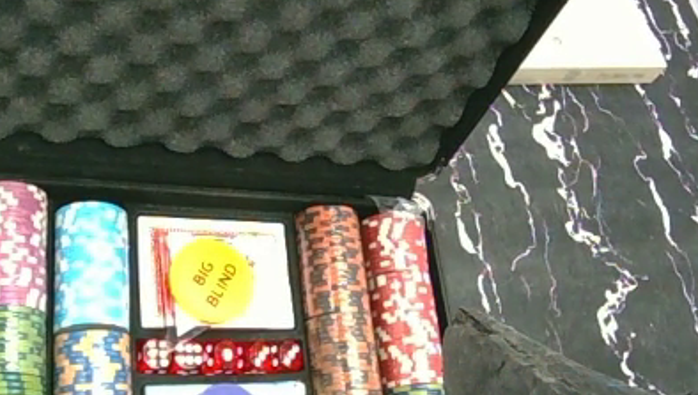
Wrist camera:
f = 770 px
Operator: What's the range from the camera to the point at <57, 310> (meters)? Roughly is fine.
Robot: Looks like 0.37 m.
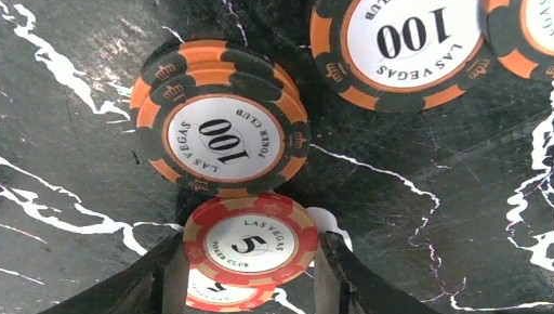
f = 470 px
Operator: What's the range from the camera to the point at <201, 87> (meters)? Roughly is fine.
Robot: Looks like 0.10 m.
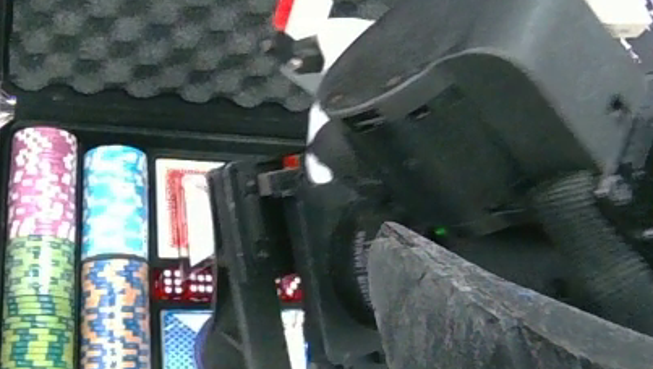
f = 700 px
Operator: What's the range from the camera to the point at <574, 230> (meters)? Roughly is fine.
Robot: Looks like 0.19 m.
